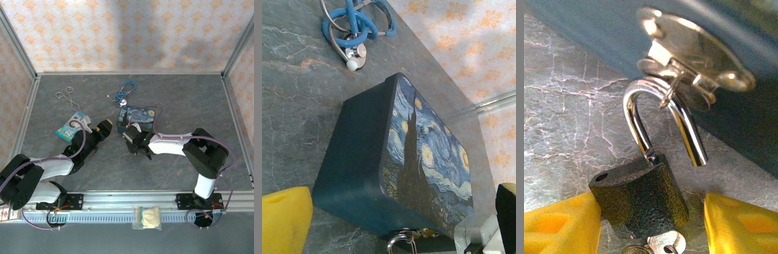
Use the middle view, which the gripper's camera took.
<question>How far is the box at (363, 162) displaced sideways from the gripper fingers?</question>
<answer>Left: 3.1 cm</answer>
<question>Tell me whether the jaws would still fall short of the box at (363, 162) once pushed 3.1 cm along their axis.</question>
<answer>Yes</answer>
